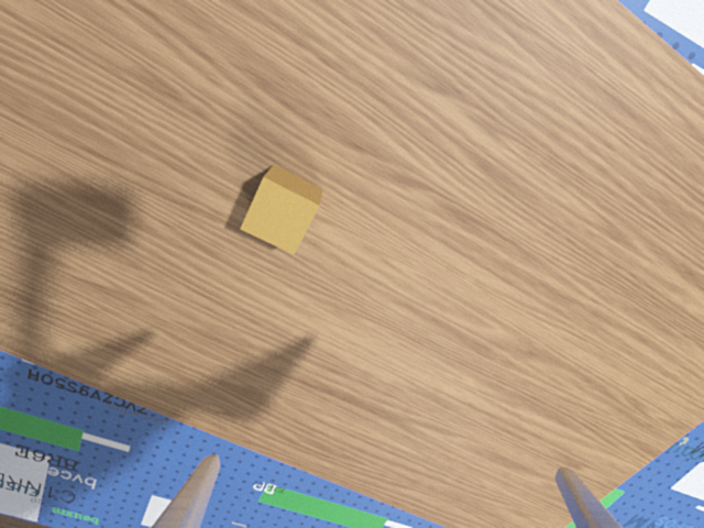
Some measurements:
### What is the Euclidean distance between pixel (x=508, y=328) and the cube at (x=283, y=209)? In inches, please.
My estimate is 5.9 in.

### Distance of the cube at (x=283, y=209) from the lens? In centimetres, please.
Depth: 17.9 cm.

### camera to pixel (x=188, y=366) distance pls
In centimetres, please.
Maybe 24.8 cm.

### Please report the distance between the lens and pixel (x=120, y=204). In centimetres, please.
20.4 cm, roughly.

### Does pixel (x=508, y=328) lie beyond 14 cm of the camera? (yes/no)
Yes

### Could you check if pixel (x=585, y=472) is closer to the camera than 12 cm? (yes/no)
No

